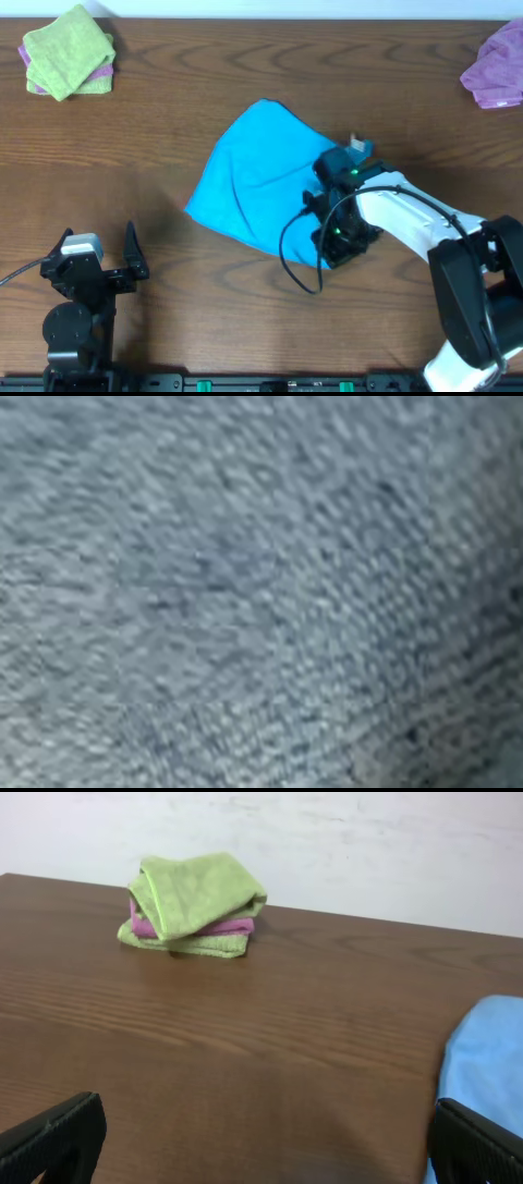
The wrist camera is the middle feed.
### What's the distance from my viewpoint to the surface at (422, 534)? I need it in m. A rough figure will do.
0.08 m, roughly.

### Depth of the surface at (468, 755) from the viewer? I need it in m. A rough figure will do.
0.08 m from the camera.

### What distance is there between the surface at (272, 716) and the surface at (453, 677)? I need it in m. A rough figure will do.
0.02 m

### Please tell me the depth of the surface at (272, 716) as seen from the camera. I need it in m. A rough figure will do.
0.09 m, roughly.

### Work out how far the surface at (410, 649) is from the surface at (359, 573). I need it in m. A rough figure will do.
That's roughly 0.01 m.

### Quick one: depth of the surface at (453, 677)? I need it in m. A rough figure will do.
That's 0.08 m.

